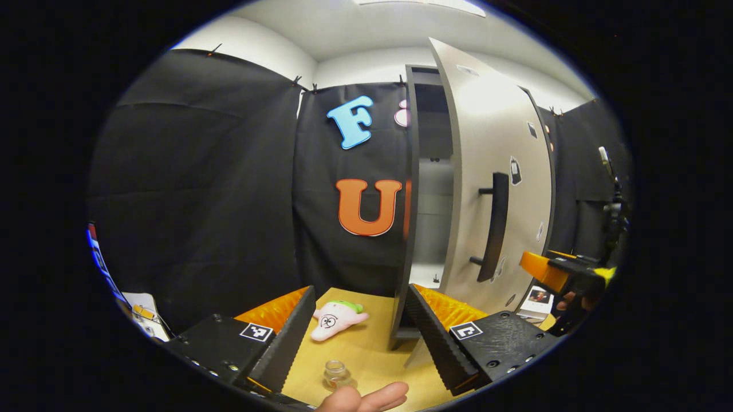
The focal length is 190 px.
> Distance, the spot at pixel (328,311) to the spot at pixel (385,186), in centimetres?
About 60.5 centimeters
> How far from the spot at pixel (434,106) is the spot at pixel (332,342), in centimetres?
About 93.5 centimeters
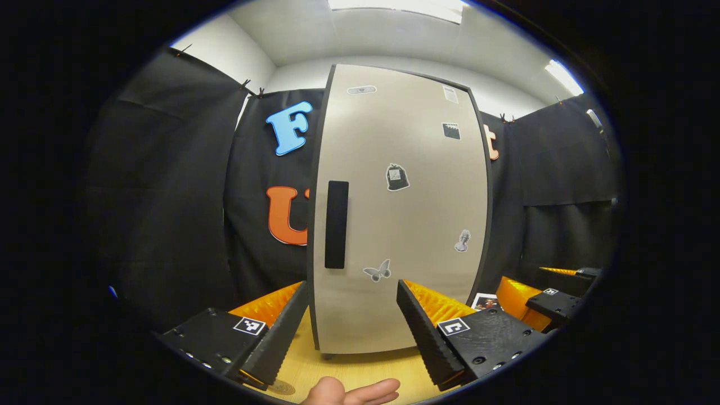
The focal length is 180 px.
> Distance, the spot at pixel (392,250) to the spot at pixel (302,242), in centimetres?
About 52.3 centimeters
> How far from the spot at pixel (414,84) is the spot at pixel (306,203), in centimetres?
About 62.6 centimeters
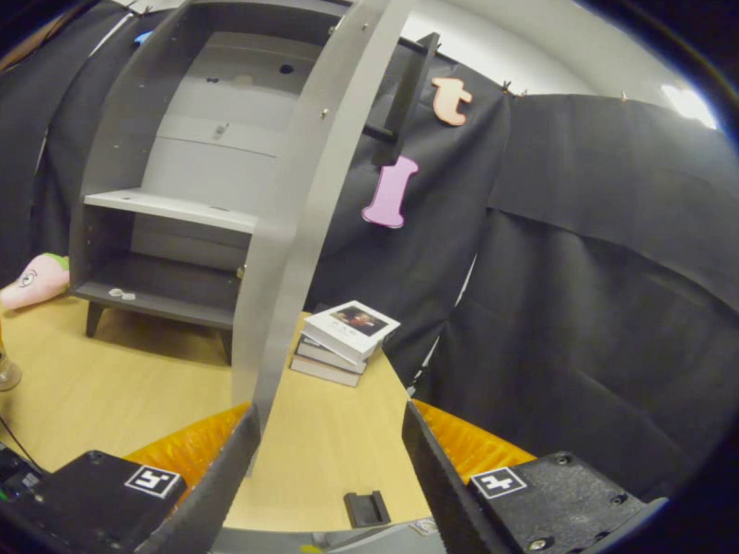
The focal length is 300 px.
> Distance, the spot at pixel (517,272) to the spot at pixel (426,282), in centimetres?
About 34.4 centimeters
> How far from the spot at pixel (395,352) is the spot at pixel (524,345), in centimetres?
About 51.1 centimeters
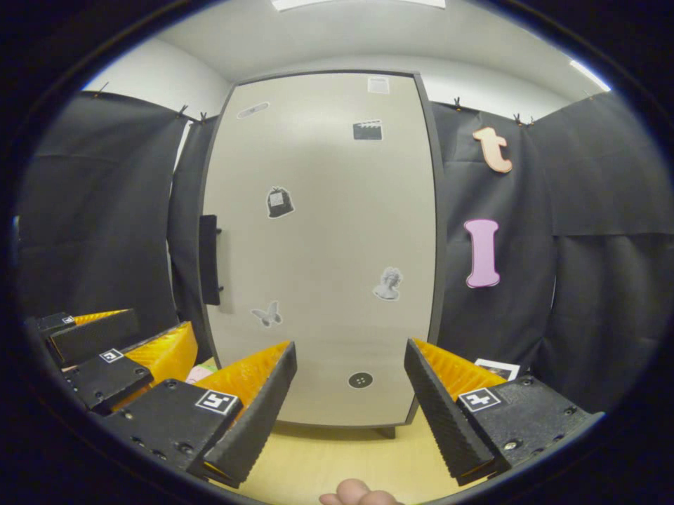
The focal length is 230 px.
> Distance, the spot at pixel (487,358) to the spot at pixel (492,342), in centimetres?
About 8.9 centimeters
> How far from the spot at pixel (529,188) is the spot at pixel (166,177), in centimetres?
About 162.1 centimeters
